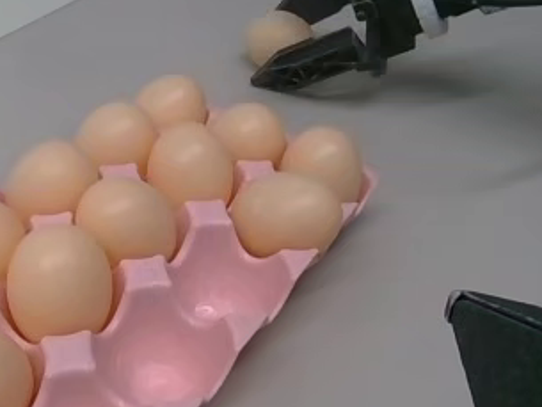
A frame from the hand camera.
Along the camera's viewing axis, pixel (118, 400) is 0.22m out.
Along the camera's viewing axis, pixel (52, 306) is 0.23m out.
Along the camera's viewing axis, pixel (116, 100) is 0.42m out.
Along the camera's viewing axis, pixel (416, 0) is 0.42m out.
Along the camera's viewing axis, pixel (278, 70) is 0.45m out.
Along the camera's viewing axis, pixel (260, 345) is 0.28m out.
